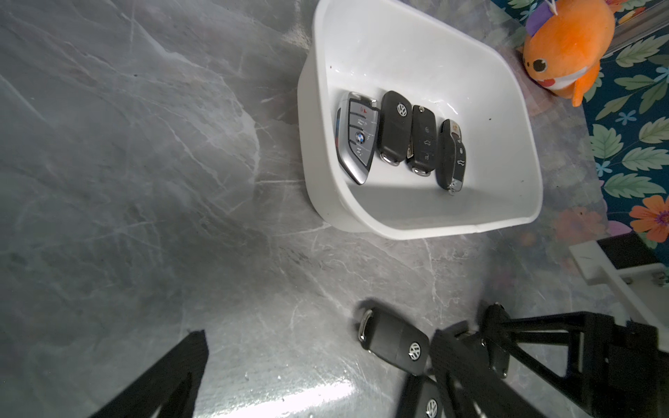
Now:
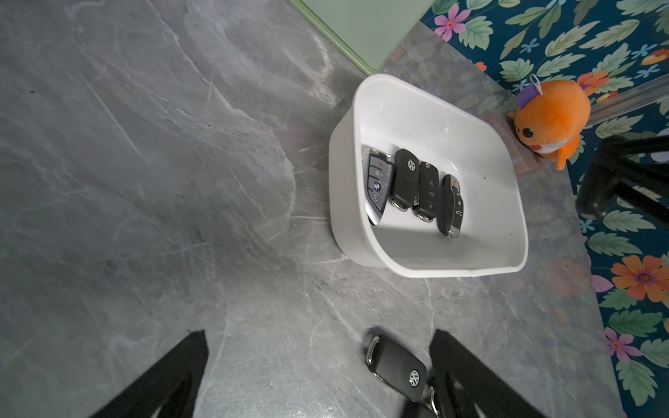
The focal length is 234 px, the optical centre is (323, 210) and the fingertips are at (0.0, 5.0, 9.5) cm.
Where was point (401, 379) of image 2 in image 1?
[399, 354]
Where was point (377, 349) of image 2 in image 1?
[371, 324]
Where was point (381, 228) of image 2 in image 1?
[368, 187]
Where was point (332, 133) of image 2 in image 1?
[300, 77]
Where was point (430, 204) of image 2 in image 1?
[427, 155]
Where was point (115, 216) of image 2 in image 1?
[16, 197]
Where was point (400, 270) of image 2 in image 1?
[392, 233]
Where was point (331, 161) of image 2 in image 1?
[300, 112]
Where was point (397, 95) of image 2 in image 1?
[376, 15]
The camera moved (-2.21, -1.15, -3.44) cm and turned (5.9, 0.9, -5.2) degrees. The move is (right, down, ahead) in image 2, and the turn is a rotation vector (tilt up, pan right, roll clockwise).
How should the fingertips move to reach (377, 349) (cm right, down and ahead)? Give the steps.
Same point in image 1: (371, 324)
Lens distortion: small
With the camera's turn undone = (371, 324) rotated by (-5.9, -0.9, 5.2) degrees = (358, 359)
Disparity in x = 358 - 377 = -19 px
Pixels from centre = 358 - 323 = 35 px
Depth = (focal length * move right - pixels from centre * move ahead) / disparity = (234 * (-2.21) - 35 * (-3.44)) / (-19) = (-517.14 - (-120.4)) / (-19) = -396.74 / (-19) = 20.9 cm
Right of the camera ~ 4.9 cm
Down from the camera ~ 11.6 cm
From the fingertips = (right, down, depth) - fingertips = (4.9, 11.6, 20.9) - (0.0, 5.0, 9.5) = (4.9, 6.6, 11.4) cm
Between the fingers? no
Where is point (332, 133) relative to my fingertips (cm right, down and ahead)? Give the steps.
Same point in image 1: (300, 77)
Lens distortion: small
With the camera's turn undone = (300, 77) rotated by (-5.9, -0.9, 5.2) degrees = (308, 105)
Disparity in y = 105 - 133 = -28 px
Pixels from centre = 105 - 210 = -105 px
Depth = (focal length * move down - pixels from centre * move ahead) / disparity = (234 * (-1.15) - (-105) * (-3.44)) / (-28) = (-269.1 - 361.2) / (-28) = -630.3 / (-28) = 22.5 cm
Right of the camera ~ 0.9 cm
Down from the camera ~ -6.9 cm
From the fingertips = (right, down, depth) - fingertips = (0.9, -6.9, 22.5) - (0.0, 5.0, 9.5) = (0.9, -11.9, 13.0) cm
Between the fingers? no
